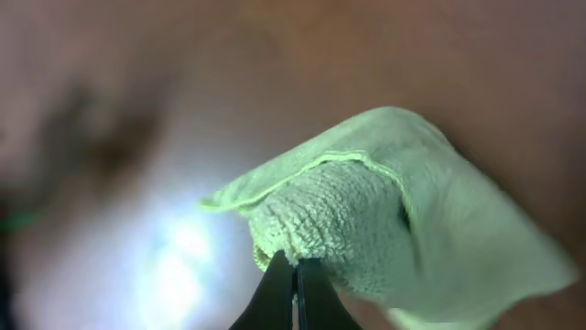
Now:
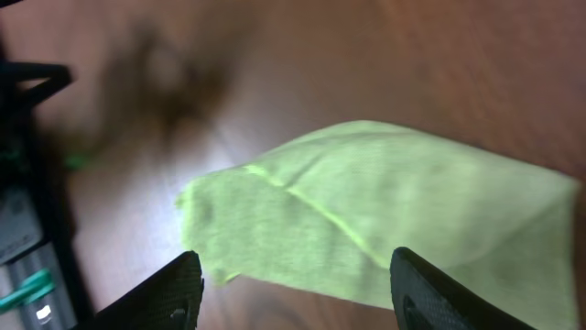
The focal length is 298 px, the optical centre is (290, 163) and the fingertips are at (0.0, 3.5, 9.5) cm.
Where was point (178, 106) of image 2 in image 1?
[110, 154]
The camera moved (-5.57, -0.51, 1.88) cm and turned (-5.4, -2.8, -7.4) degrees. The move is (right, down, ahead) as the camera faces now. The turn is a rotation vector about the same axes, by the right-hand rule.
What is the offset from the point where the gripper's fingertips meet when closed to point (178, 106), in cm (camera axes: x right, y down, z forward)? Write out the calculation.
Same point in image 1: (110, 154)
Lens distortion: small
Without the rotation = (110, 154) rotated by (5.4, 2.8, 7.4) degrees = (132, 105)
Disparity in x = 132 − 178 = -46 px
Pixels from centre = 132 − 290 = -158 px
Depth = (focal length × move right − pixels from centre × move ahead) / disparity = (298 × (-5.57) − (-158) × 1.88) / (-46) = (-1659.86 − (-297.04)) / (-46) = -1362.82 / (-46) = 29.6 cm
Right of the camera = (x − centre x) × depth / focal length = (178 − 290) × 29.6 / 298 = -11.1 cm
Down from the camera = (y − centre y) × depth / focal length = (106 − 163) × 29.6 / 298 = -5.7 cm
From the fingertips = (right, down, depth) − fingertips = (-11.1, -5.7, 29.6) − (0.0, 3.5, 9.5) = (-11.1, -9.2, 20.1) cm
Between the fingers? no
